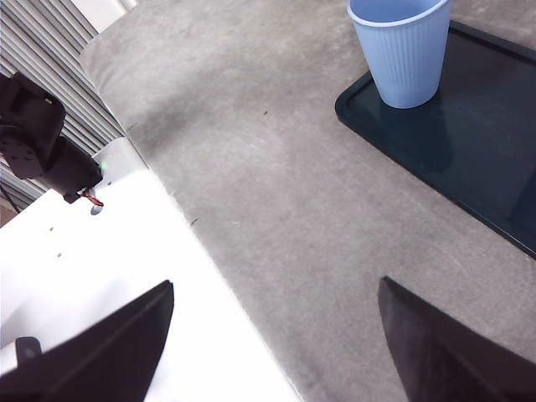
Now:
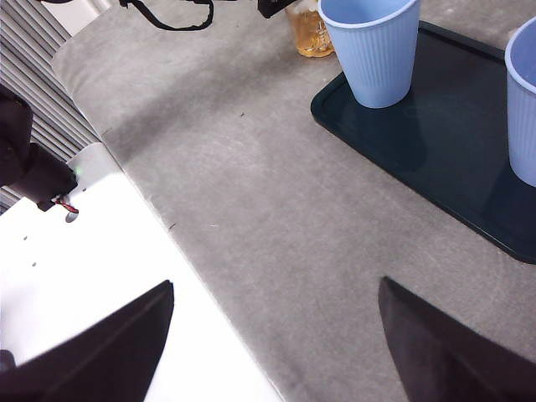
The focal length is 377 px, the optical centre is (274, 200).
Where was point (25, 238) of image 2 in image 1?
[51, 229]
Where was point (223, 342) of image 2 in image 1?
[242, 339]
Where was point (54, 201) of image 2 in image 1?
[79, 194]
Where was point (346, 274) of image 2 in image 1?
[367, 275]
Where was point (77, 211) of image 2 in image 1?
[102, 204]
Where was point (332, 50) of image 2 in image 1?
[358, 49]
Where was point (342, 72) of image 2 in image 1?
[368, 71]
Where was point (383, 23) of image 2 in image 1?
[413, 23]
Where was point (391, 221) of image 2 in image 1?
[415, 223]
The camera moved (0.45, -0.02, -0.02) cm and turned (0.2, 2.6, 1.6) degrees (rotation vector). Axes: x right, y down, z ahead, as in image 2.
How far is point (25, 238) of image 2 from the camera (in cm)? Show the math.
In image 1: (51, 229)
Lens distortion: small
Corrected for the turn = (51, 229) rotated by (-0.2, -2.6, -1.6) degrees = (28, 238)
Parallax in x = 28 − 25 = 3 px, too small to triangulate
Estimated depth ≈ 48.1 cm
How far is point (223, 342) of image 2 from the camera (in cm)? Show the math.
In image 1: (242, 339)
Lens distortion: small
Corrected for the turn = (242, 339) rotated by (-0.2, -2.6, -1.6) degrees = (229, 342)
Parallax in x = 229 − 223 = 6 px, too small to triangulate
Estimated depth ≈ 31.7 cm
